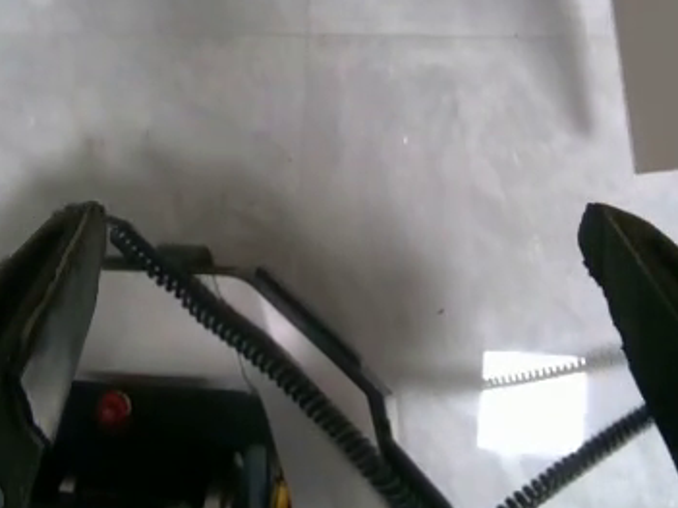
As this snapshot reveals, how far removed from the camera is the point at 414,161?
0.73m

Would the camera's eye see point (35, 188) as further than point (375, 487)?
Yes

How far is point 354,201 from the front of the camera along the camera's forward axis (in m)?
0.74

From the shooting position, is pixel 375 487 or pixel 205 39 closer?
pixel 375 487

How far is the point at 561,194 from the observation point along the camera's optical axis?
71.7 centimetres

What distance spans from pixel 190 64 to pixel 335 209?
0.25 metres

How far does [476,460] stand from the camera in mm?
764

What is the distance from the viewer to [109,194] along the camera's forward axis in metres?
0.76

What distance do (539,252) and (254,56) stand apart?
15.67 inches

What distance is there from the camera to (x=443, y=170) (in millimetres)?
726

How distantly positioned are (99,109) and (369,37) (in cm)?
33.8

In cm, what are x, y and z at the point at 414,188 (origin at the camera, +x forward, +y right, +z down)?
(73.0, 8.4, -7.5)

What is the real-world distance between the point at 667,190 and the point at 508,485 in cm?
37.9

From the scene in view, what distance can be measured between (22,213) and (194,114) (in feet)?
0.84

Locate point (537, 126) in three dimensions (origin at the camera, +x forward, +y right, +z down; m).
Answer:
(0.713, 0.219, -0.142)

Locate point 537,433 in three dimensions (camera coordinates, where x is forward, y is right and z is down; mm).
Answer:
(750, 227, 207)

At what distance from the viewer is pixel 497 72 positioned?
2.334ft

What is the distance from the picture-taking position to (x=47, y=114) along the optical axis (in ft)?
2.50

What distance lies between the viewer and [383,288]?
748mm

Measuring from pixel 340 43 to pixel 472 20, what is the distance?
14.8 cm
